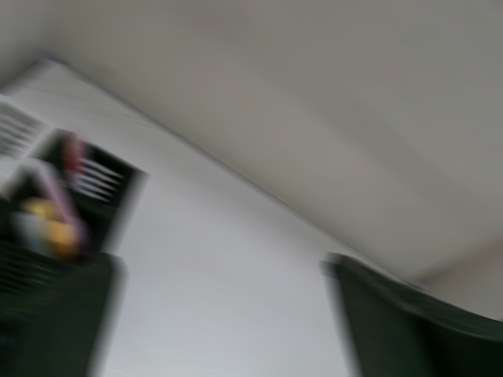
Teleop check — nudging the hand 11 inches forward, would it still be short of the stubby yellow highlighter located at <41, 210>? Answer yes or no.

no

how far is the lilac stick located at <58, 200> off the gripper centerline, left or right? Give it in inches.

6.8 inches left

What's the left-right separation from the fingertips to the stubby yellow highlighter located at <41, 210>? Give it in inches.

7.4 inches left

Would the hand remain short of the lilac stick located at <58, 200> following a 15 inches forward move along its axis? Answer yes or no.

no

